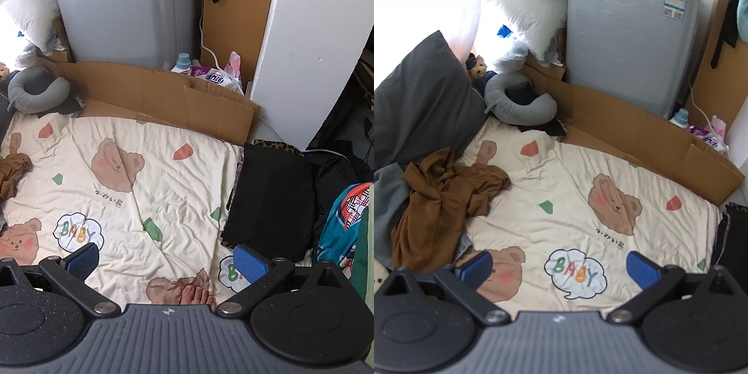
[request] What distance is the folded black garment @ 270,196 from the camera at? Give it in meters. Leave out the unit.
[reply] 0.557
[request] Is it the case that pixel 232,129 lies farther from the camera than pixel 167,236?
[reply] Yes
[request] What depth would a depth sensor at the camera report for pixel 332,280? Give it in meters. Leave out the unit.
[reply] 0.069
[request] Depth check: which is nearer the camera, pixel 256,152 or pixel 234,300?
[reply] pixel 234,300
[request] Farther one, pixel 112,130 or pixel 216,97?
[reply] pixel 112,130
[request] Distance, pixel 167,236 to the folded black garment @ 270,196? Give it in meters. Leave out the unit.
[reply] 0.304
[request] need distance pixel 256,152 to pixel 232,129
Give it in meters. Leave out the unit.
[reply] 0.129
